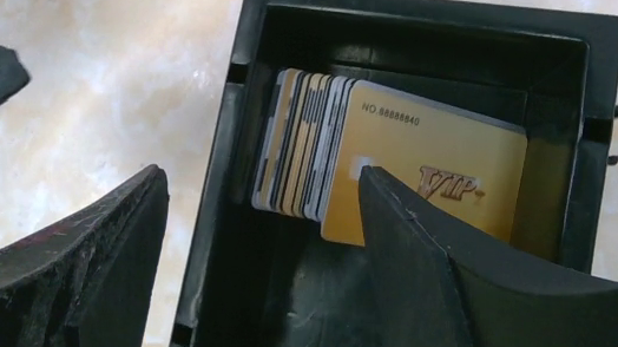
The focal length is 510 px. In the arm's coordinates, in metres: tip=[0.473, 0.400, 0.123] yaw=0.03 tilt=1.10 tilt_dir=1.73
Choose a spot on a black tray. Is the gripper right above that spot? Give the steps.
Black tray: at (276, 321)
Going straight down, the gripper lands at: (292, 181)
Error right in the image ≈ -0.020 m
Error up in the image ≈ -0.060 m
Image right, in the arm's axes = (cos(yaw), sin(yaw)) = (cos(0.03), sin(0.03)) = (1.000, 0.030)
Image up, in the arm's axes = (-sin(yaw), cos(yaw)) = (-0.030, 1.000)
Move = error right × image right + error up × image up = -0.020 × (1.000, 0.030) + (-0.060) × (-0.030, 1.000) = (-0.018, -0.061) m
Target = tip + move = (0.473, 0.400) + (-0.018, -0.061) = (0.455, 0.339) m
Length of the move = √((-0.018)² + (-0.061)²) = 0.064 m
Lined up (within 0.02 m)? 0.064 ≥ 0.02, so no
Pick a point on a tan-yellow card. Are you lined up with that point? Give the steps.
Tan-yellow card: at (449, 150)
Going straight down, the gripper lands at: (292, 181)
Error right in the image ≈ 0.057 m
Error up in the image ≈ 0.011 m
Image right, in the arm's axes = (cos(yaw), sin(yaw)) = (cos(0.03), sin(0.03)) = (1.000, 0.030)
Image up, in the arm's axes = (-sin(yaw), cos(yaw)) = (-0.030, 1.000)
Move = error right × image right + error up × image up = 0.057 × (1.000, 0.030) + 0.011 × (-0.030, 1.000) = (0.057, 0.013) m
Target = tip + move = (0.473, 0.400) + (0.057, 0.013) = (0.530, 0.413) m
Length of the move = √(0.057² + 0.013²) = 0.058 m
Lined up (within 0.02 m)? 0.058 ≥ 0.02, so no
